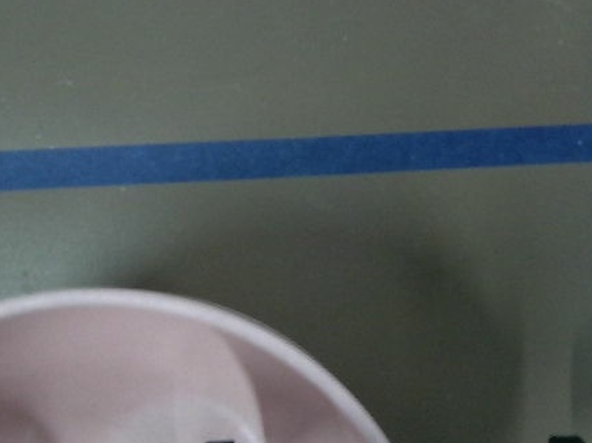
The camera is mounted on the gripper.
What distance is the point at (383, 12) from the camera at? 162 millimetres
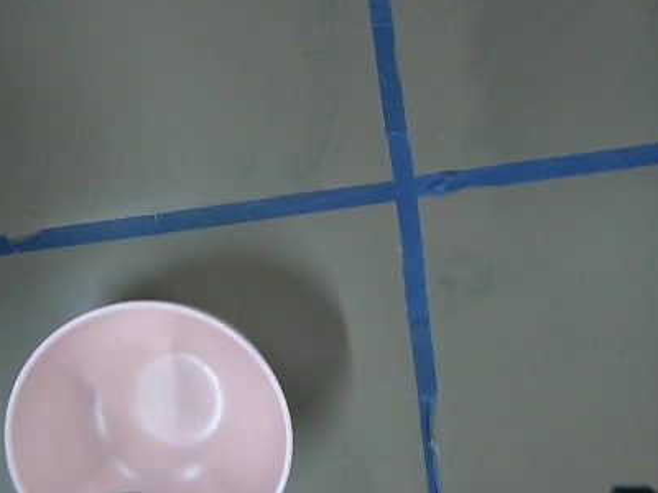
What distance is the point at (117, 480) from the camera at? 364 millimetres
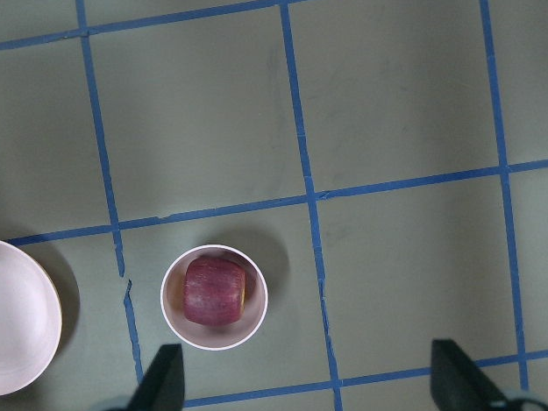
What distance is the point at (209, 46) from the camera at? 486 millimetres
